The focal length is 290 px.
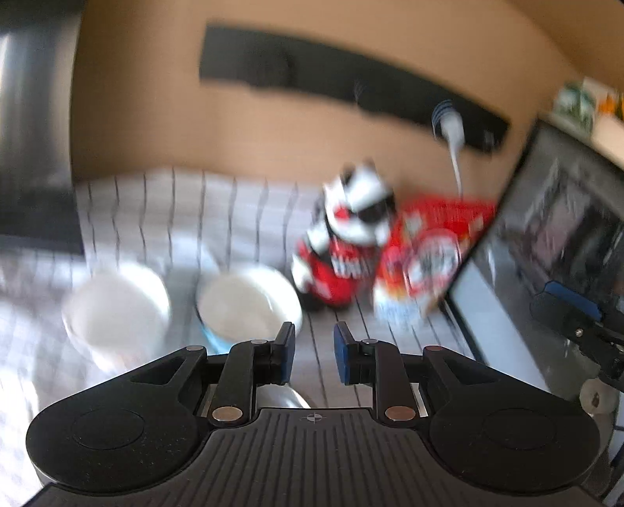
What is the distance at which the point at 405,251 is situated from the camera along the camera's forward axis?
0.397 metres

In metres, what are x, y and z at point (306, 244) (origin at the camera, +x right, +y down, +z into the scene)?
(-0.007, -0.012, 0.397)

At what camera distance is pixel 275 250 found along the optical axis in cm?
48.9

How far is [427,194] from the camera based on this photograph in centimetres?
49.8

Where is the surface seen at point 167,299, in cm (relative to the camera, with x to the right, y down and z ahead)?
(-18.3, 5.8, 33.5)

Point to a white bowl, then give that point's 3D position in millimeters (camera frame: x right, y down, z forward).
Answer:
(116, 309), at (-279, 78, 346)

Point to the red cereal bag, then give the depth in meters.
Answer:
(426, 254), 0.426 meters

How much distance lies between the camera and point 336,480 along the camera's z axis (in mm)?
41

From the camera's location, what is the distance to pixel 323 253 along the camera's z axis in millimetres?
401

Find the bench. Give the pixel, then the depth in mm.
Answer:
[163,218], 415 mm

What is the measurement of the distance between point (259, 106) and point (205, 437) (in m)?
0.402

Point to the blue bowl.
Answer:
(250, 309)

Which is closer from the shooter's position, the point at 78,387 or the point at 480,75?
the point at 78,387

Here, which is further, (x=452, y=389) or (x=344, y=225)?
(x=344, y=225)

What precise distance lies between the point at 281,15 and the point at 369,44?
0.408ft

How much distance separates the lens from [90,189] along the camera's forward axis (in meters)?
0.350

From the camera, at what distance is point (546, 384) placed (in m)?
0.293

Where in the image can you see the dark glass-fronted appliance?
(548, 242)

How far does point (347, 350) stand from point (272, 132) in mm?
364

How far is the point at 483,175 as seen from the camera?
48.0cm

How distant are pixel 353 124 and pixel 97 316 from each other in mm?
464

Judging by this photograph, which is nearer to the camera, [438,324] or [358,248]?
[358,248]
